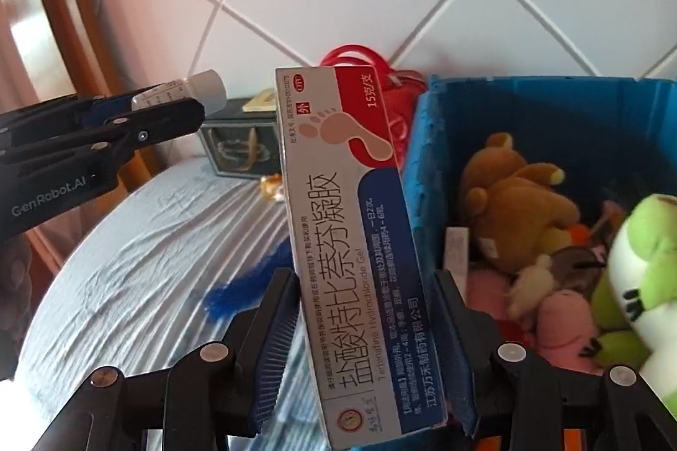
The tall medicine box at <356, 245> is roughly 38 millimeters across.
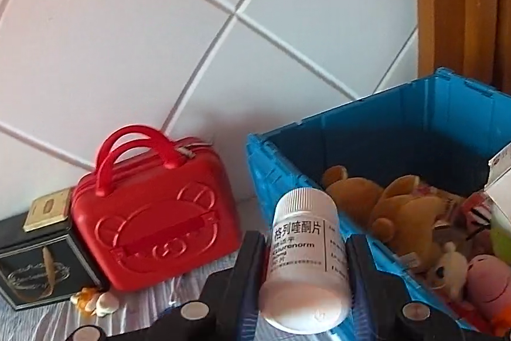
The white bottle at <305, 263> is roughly 24 millimeters across.
